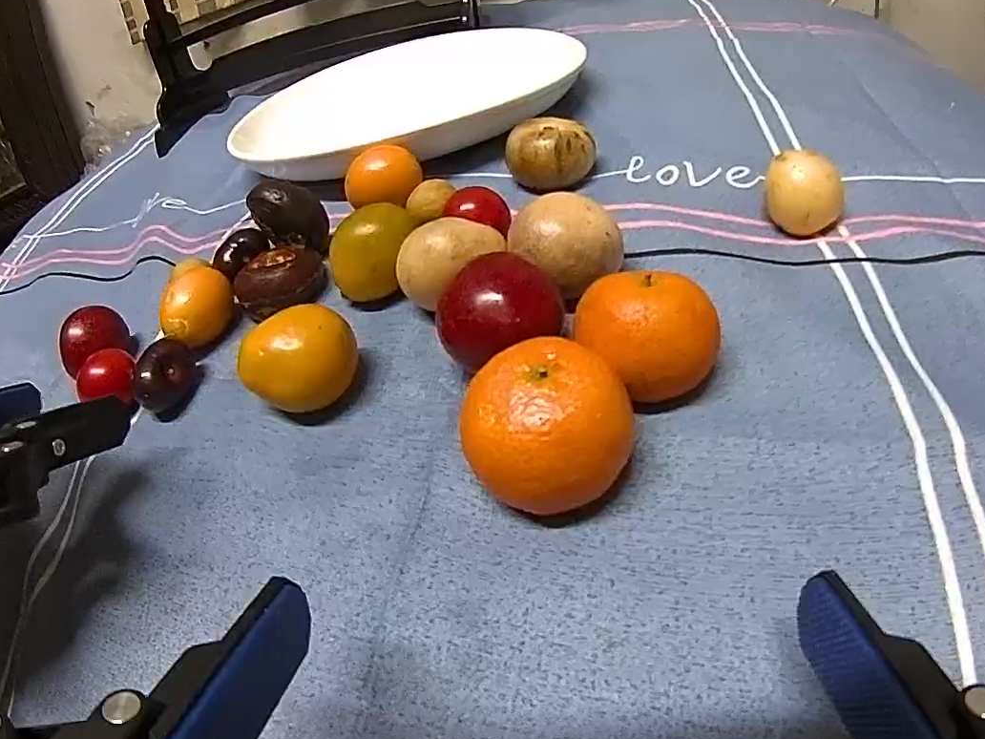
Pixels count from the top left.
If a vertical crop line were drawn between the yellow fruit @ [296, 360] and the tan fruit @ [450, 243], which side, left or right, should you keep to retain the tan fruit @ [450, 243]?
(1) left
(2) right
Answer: (2) right
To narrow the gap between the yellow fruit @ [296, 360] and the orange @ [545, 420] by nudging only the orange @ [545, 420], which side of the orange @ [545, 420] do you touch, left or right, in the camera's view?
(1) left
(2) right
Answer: (2) right
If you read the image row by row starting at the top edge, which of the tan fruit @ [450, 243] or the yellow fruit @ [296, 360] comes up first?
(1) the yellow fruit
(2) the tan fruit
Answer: (2) the tan fruit
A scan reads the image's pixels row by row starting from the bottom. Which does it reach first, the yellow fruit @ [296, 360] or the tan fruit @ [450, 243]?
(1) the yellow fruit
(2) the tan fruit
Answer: (1) the yellow fruit
